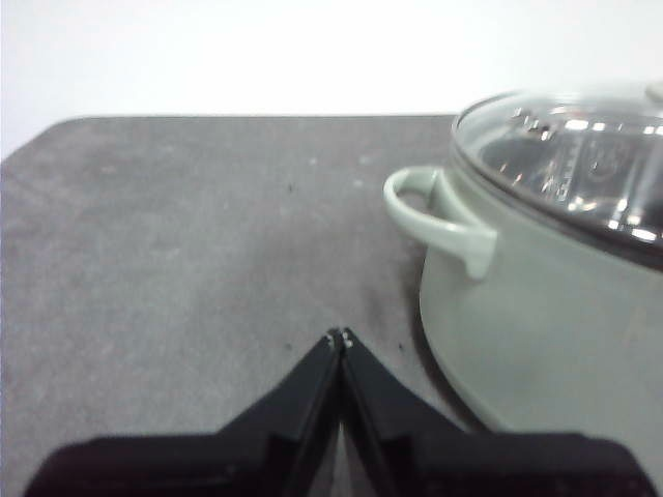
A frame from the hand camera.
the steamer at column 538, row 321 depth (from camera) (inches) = 7.5
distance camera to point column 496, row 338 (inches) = 8.4
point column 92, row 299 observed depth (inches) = 13.6
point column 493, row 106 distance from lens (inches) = 11.4
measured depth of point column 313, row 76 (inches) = 28.4
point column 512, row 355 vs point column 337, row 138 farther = point column 337, row 138
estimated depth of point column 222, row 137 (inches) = 25.5
